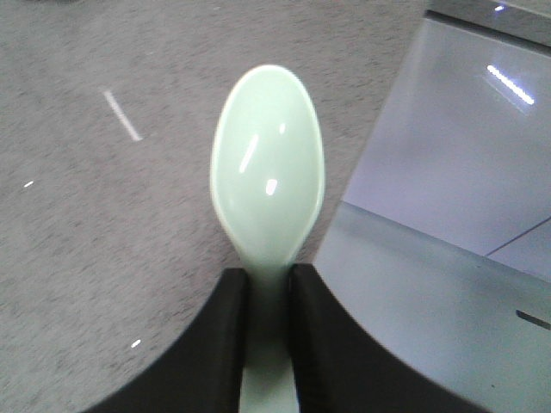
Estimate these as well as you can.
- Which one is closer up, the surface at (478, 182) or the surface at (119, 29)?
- The surface at (119, 29)
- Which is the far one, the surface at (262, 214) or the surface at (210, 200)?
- The surface at (210, 200)
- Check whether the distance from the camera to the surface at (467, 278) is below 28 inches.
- Nope
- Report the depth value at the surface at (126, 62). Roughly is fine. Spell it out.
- Nineteen inches
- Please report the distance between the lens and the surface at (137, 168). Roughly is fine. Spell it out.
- Seventeen inches
